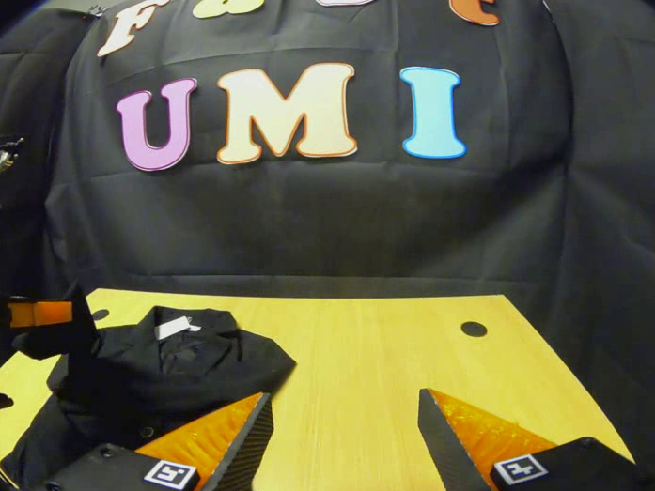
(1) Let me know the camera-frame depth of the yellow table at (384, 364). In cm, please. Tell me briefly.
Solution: Maybe 43.1 cm.
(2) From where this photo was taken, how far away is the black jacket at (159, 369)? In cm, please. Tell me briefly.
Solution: Approximately 40.3 cm.
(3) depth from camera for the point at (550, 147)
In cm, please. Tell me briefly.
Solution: Its depth is about 68.9 cm.
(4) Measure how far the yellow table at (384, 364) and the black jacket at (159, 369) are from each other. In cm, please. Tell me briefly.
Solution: Somewhere around 36.0 cm.
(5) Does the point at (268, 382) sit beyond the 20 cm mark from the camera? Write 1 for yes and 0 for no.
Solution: 1
